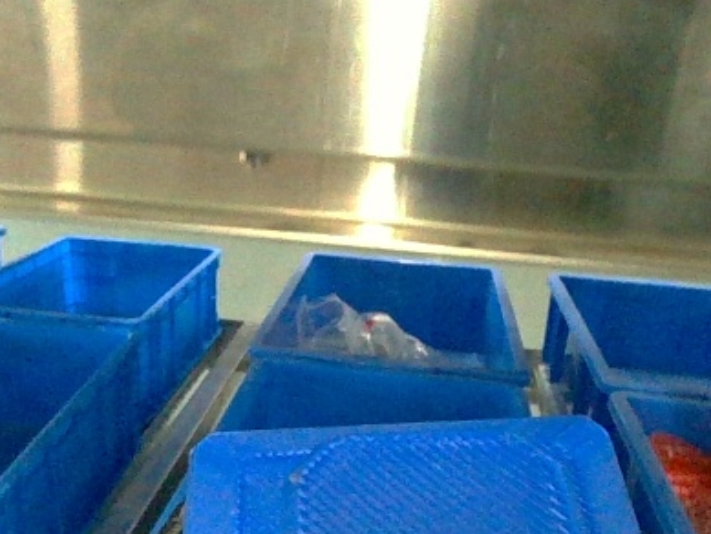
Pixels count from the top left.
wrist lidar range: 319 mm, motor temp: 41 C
Operator: Compute the depth of the spot at (x=468, y=500) in camera coordinates. Round it. Answer in a sentence.
Robot: It's 7 cm away.
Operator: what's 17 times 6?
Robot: It's 102.
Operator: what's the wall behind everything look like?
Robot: It's a shiny, metallic-looking surface with bright vertical reflections.
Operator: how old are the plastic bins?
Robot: Can't tell from a photo.
Operator: Find the distance between the spot at (x=293, y=141) and the camera. Round it. Tell me briefly.
Robot: Somewhere near 26 cm.
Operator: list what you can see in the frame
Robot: Several blue plastic bins, a clear plastic bag or wrapper, something red in a bin at the right, metal rails and a shiny metal panel.
Operator: Camera distance of the steel shelf beam @ (x=306, y=77)? Round it. Tell me briefly.
Robot: 25 cm or so.
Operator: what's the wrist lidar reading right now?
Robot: The wrist lidar reads 319 mm.
Operator: What's the distance to the spot at (x=287, y=61) from the camera position? Round it. Answer in a sentence.
Robot: The spot at (x=287, y=61) sits about 25 cm away.
